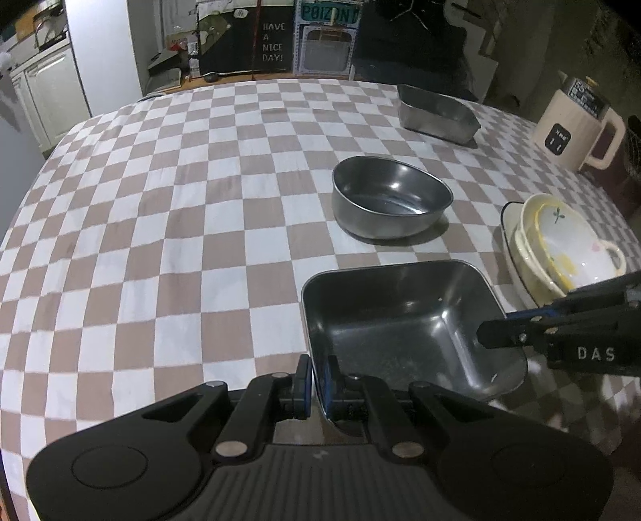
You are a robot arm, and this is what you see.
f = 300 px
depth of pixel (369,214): 233 mm.
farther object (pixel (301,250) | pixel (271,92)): Pixel (271,92).
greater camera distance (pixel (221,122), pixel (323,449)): Pixel (221,122).
